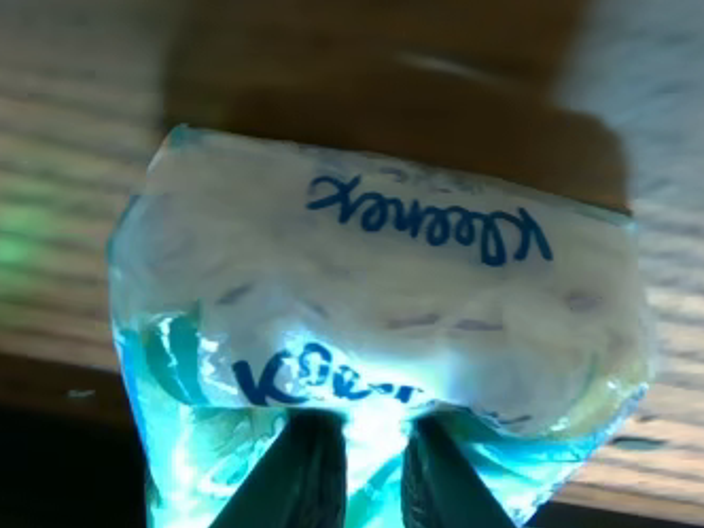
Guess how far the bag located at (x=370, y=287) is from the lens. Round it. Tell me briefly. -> I'd say 3 in.
